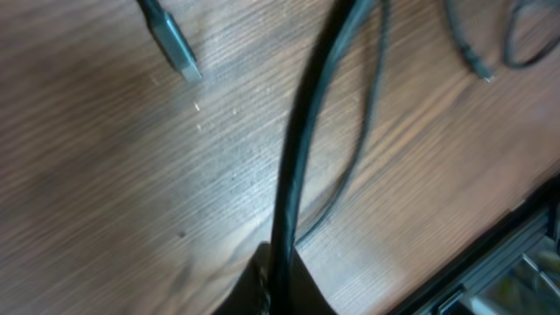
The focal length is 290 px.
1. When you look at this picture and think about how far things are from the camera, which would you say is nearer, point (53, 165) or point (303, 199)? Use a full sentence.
The nearer to the camera, of point (53, 165) and point (303, 199), is point (53, 165).
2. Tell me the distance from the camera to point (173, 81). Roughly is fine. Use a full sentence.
The scene depth at point (173, 81) is 14 cm.
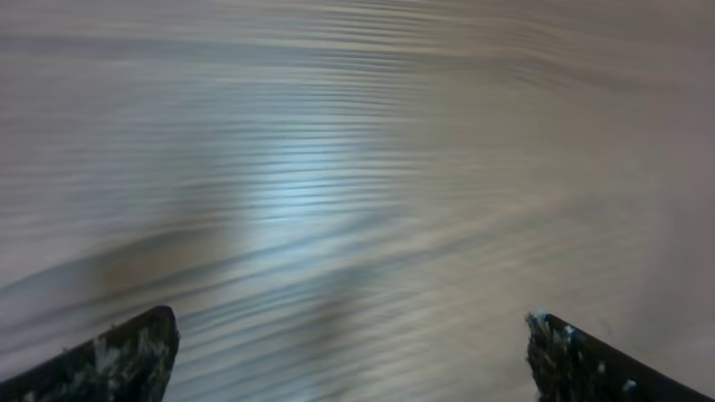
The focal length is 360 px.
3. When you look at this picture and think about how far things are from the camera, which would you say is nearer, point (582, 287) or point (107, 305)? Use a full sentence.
The nearer to the camera, of point (582, 287) and point (107, 305), is point (107, 305).
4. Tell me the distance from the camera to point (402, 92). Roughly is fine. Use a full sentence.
The scene depth at point (402, 92) is 21 cm.
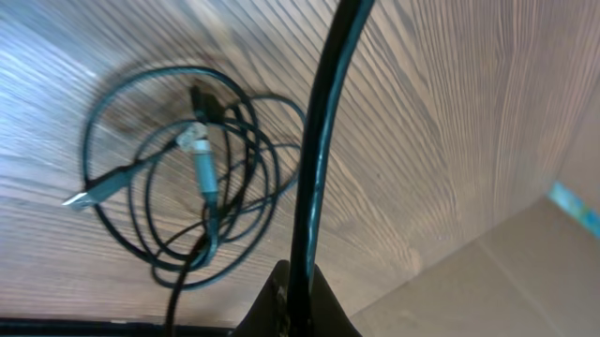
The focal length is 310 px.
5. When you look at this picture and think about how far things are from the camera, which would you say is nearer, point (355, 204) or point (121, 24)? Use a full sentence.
The nearer to the camera, of point (355, 204) and point (121, 24), is point (121, 24).
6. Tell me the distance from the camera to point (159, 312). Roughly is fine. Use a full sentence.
The scene depth at point (159, 312) is 43 cm.
